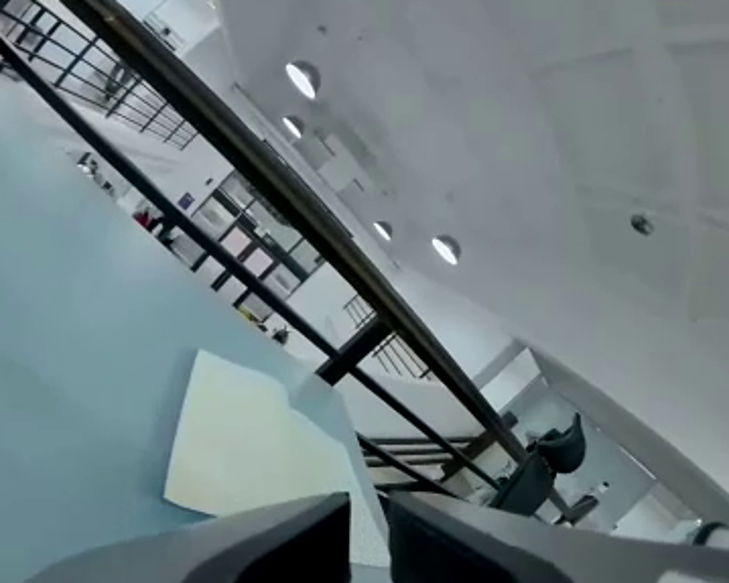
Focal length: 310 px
> What's the camera's distance to pixel <309, 133>?
A) 71.0 feet B) 38.8 feet C) 21.2 feet D) 11.6 feet
C
> Check whether the distance from the camera to pixel <593, 137> exceeds 5 feet.
A) No B) Yes
B
> Range to pixel <581, 277>?
A) 26.7 feet B) 13.1 feet
B
> What distance separates pixel <461, 90> from the camera?
A) 25.5 feet B) 53.1 feet C) 12.2 feet D) 110.7 feet
C
